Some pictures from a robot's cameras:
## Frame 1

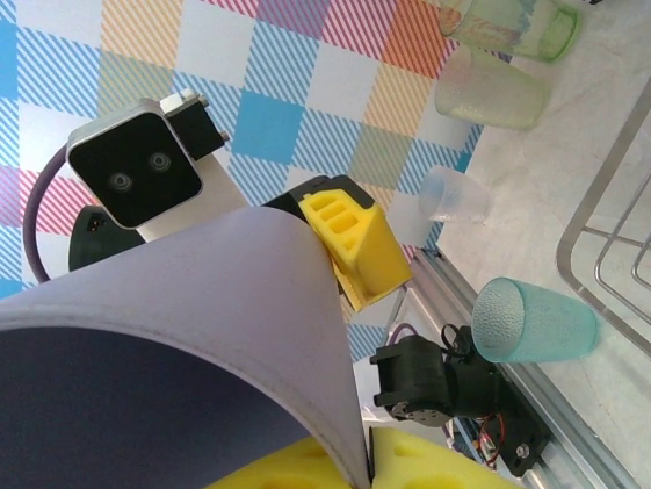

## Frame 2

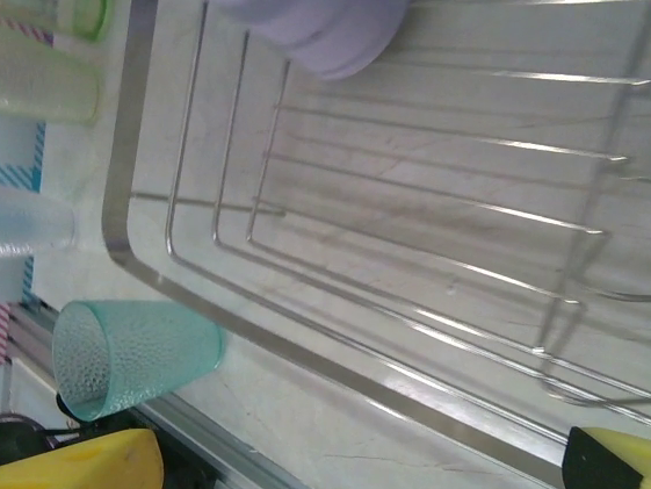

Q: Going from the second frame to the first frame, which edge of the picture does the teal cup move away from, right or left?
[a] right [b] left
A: b
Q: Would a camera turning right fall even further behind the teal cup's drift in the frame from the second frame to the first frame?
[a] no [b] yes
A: a
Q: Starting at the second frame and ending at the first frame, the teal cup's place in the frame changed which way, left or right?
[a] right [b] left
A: a
